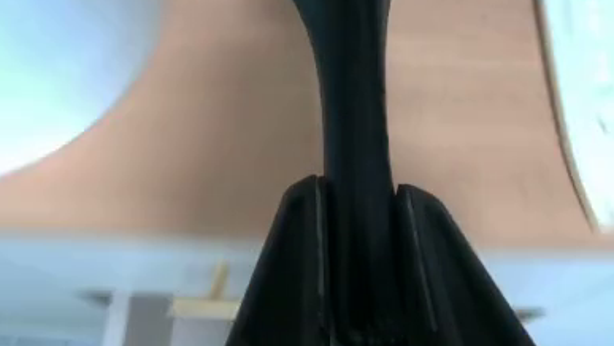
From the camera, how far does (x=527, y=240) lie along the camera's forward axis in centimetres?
19.5

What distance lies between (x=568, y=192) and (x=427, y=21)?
0.336 feet

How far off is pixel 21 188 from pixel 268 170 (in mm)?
103

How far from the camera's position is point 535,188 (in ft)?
0.674

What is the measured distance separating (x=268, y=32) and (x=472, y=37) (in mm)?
95

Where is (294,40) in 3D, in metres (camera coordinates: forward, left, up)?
(0.249, 0.006, 0.062)

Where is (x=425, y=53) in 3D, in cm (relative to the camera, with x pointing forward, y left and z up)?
(24.0, -5.4, 5.4)

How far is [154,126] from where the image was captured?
0.230m

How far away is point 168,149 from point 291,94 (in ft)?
0.191

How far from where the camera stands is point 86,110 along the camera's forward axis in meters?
0.232

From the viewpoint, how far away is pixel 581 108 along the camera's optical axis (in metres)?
0.215

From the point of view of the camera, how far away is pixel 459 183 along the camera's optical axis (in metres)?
0.208

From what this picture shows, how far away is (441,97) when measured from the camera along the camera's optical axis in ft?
0.748

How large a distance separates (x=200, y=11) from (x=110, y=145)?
8.2cm

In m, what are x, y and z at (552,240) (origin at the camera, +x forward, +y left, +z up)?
(0.195, -0.094, -0.026)

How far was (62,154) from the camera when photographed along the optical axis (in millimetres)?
224

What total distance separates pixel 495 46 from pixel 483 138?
51mm

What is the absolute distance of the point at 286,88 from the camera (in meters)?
0.236
